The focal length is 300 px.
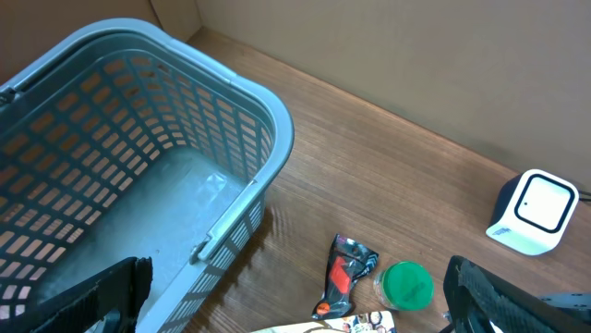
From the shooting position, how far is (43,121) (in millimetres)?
368

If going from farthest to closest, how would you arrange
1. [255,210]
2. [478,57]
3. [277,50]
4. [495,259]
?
[277,50] > [495,259] > [478,57] > [255,210]

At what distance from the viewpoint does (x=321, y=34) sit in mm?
599

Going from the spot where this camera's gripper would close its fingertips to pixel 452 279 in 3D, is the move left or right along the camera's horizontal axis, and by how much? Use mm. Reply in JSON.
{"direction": "right", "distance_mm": 50}

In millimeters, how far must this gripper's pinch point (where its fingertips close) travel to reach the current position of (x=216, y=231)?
178

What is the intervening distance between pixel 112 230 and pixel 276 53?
506 millimetres

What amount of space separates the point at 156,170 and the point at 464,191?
595mm

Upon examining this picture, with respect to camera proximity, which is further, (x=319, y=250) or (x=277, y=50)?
(x=277, y=50)

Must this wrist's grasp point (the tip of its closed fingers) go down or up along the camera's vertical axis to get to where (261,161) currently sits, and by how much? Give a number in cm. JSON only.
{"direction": "up", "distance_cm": 4.1}

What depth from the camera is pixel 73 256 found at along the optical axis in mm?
498

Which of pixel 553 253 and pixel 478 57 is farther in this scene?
pixel 553 253

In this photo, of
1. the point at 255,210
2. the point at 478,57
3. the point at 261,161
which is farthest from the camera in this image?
the point at 478,57

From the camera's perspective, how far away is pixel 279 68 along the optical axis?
71.0cm

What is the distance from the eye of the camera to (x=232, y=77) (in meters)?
0.333

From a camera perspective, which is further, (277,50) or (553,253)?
(277,50)

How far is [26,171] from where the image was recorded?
0.379m

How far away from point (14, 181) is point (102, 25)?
22.5cm

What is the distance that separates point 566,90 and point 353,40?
34.8cm

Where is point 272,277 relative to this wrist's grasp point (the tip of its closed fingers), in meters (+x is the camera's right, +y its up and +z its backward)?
(-0.039, -0.154, -0.413)

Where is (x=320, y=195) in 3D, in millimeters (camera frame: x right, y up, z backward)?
(47, -55, -573)

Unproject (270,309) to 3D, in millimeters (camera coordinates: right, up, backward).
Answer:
(-42, -232, -487)

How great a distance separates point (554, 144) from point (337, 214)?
40.8 centimetres

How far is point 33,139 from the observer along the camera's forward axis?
36.7cm

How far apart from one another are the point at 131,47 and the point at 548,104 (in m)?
0.633

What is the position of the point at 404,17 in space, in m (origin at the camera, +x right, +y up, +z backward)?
(0.176, 0.244, -0.485)

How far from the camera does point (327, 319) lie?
46.9 cm

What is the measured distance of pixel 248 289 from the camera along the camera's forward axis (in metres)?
0.500
